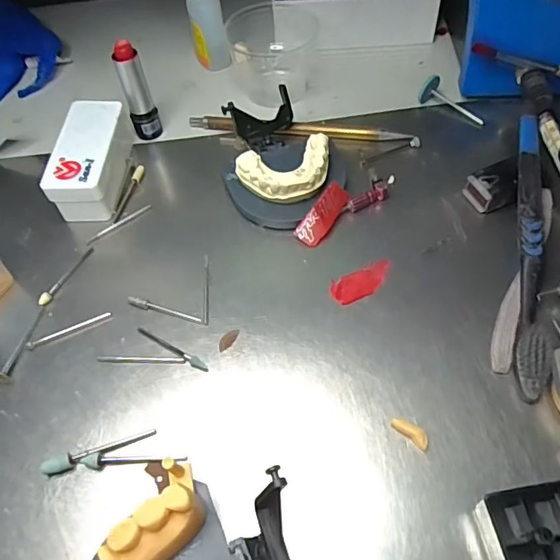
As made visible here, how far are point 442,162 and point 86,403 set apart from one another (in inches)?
9.67

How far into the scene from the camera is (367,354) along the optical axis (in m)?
0.244

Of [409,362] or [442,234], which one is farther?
[442,234]

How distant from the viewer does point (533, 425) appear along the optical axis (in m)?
0.221

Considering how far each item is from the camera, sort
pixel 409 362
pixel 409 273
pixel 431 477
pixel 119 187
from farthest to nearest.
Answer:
pixel 119 187
pixel 409 273
pixel 409 362
pixel 431 477

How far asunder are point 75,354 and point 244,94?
22.5 cm

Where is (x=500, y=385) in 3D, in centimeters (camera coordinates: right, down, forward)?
(10.0, 4.8, 23.1)

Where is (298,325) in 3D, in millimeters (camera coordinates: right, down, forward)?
(9, 23, 255)

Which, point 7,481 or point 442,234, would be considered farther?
point 442,234

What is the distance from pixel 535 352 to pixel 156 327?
18.0 centimetres

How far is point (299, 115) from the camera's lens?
0.354 m

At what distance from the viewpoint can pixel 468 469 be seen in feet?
0.692

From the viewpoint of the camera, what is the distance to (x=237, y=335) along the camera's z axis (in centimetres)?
25.3

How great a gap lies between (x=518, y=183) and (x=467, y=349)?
0.102 meters

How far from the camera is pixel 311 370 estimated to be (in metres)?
0.240

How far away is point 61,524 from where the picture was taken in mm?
210

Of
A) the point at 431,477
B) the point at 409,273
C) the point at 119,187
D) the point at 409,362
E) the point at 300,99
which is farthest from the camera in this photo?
the point at 300,99

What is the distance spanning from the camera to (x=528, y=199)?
0.269 m

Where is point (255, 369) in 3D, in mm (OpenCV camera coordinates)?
(-12, 43, 242)

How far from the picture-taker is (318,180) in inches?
11.23

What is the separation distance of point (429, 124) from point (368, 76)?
0.073 meters

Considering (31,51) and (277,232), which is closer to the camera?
(277,232)

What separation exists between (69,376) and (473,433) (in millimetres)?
190
